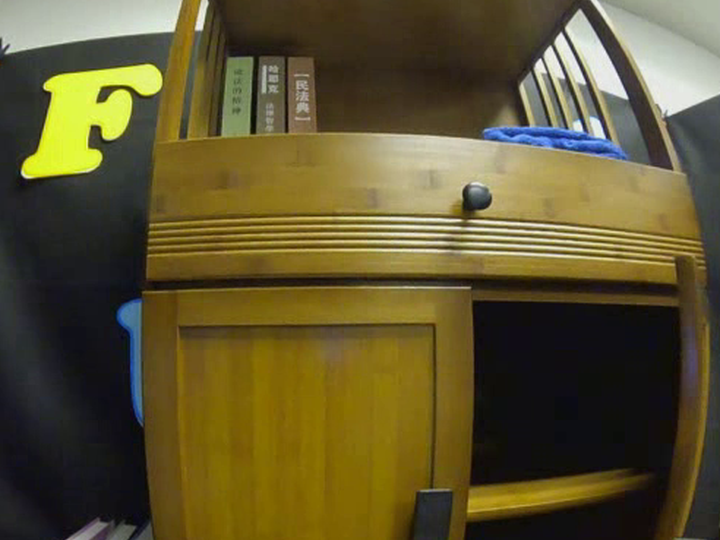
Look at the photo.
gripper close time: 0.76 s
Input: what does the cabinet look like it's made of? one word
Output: Wood
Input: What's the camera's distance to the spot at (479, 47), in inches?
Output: In camera coordinates, the spot at (479, 47) has a depth of 10.8 inches.
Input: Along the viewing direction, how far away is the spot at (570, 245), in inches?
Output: The camera is separated from the spot at (570, 245) by 5.5 inches.
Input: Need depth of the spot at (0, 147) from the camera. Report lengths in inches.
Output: The distance between the lens and the spot at (0, 147) is 11.0 inches.
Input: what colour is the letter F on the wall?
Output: The letter F is yellow.
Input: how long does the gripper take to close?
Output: 0.76 s
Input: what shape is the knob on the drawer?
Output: Round
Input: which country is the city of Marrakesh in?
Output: Marrakesh is in Morocco.
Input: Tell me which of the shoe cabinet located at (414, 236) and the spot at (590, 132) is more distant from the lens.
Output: Between the shoe cabinet located at (414, 236) and the spot at (590, 132), the object deeper in the scene is the spot at (590, 132).
